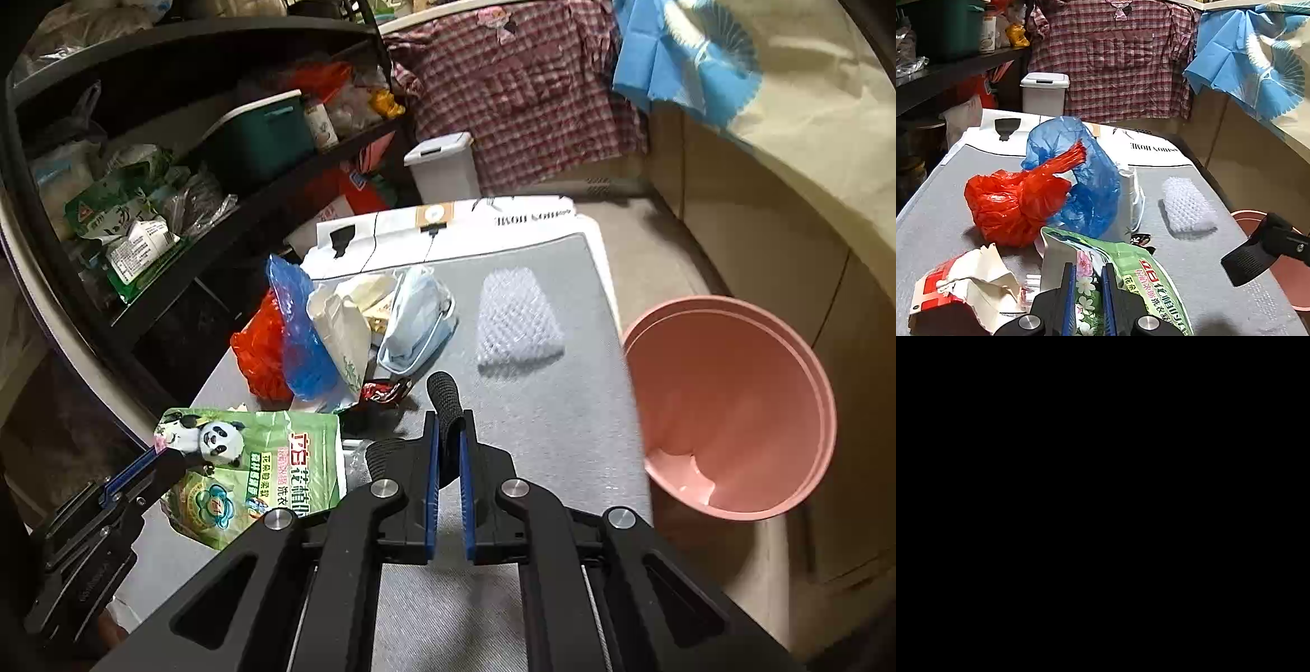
What's the z-distance of point (1005,293) from the camera? Answer in a sentence.
The range from the camera to point (1005,293) is 8.1 inches.
camera to the torn red-and-white carton at (958,291) distance pls
Answer in a sentence.
The camera depth at the torn red-and-white carton at (958,291) is 6.2 inches.
Need depth of the red plastic bag at (1011,203) from the camera. Answer in a sentence.
Measured from the camera, the red plastic bag at (1011,203) is 9.6 inches away.
